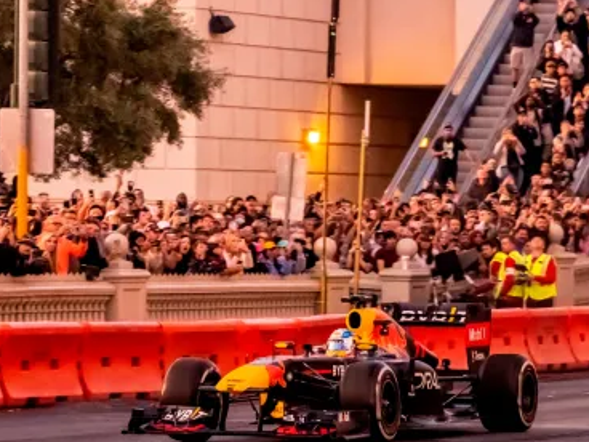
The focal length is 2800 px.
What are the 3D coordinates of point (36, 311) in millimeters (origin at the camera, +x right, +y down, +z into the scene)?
(-2663, 932, 28944)

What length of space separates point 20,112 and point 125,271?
205 cm

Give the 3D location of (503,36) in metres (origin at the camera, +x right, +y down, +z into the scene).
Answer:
(3.51, -3.11, 46.96)

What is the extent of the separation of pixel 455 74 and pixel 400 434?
81.9 ft

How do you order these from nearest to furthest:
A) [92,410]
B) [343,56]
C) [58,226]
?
[92,410] → [58,226] → [343,56]

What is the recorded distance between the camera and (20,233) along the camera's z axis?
97.5 feet

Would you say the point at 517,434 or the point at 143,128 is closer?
the point at 517,434

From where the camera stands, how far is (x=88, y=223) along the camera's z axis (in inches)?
1230

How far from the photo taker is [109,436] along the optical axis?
21.9 m

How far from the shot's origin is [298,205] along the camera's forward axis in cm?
3242

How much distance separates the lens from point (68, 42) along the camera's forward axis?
4261 cm

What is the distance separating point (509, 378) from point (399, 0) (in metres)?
31.3

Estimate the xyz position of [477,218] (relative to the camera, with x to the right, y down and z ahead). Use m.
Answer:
(2.50, -0.03, 38.12)

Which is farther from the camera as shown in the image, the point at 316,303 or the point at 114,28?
the point at 114,28

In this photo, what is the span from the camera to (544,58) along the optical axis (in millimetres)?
44816

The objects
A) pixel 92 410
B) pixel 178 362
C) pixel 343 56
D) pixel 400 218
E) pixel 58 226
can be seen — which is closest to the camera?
pixel 178 362

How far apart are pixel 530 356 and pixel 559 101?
11.2m

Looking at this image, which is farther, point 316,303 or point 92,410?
point 316,303

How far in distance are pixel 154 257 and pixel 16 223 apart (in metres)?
1.92

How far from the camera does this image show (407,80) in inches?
2096

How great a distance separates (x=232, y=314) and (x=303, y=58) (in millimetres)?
19984

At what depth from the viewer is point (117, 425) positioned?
76.6 ft

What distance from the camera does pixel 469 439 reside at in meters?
21.9
